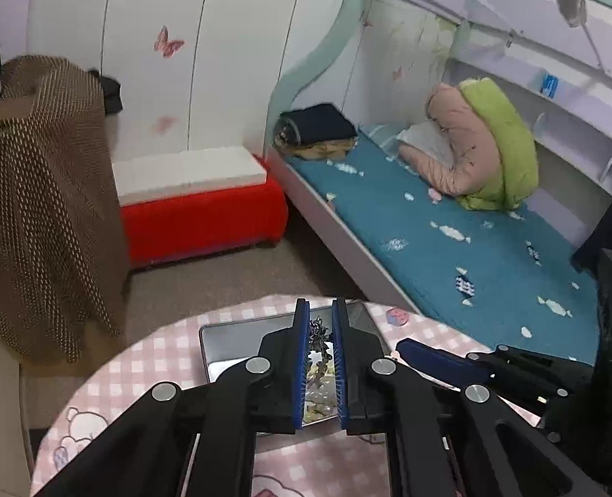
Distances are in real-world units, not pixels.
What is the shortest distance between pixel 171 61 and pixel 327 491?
137.5 centimetres

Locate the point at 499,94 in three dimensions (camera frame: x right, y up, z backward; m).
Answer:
(0.956, 0.753, -1.140)

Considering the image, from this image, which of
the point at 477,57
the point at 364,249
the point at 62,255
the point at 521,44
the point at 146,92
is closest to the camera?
the point at 62,255

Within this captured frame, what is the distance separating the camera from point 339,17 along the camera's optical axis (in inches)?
45.07

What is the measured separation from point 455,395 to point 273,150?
145.2 cm

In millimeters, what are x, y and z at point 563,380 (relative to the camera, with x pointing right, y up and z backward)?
(147, -80, -117)

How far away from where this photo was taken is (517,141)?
3.647ft

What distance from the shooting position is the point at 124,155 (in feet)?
3.74

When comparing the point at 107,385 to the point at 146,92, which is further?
the point at 146,92

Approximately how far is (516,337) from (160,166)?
56.60 inches

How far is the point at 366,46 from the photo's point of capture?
132.1 cm

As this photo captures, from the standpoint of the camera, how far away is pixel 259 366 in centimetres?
8.2

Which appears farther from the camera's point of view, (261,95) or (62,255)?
(261,95)

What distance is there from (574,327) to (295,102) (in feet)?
5.18

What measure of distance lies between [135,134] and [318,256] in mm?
1043

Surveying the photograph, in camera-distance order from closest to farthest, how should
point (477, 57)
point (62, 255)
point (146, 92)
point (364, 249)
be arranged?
point (62, 255) → point (364, 249) → point (146, 92) → point (477, 57)

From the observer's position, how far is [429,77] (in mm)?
1634

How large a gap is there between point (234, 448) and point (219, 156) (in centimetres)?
136.7

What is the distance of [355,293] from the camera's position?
52.67 inches

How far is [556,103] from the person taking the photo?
3.403ft

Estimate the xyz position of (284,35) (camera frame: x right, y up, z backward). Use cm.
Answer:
(-10.9, 95.6, -113.0)

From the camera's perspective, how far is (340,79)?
4.634 feet

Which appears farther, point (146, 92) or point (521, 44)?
point (521, 44)
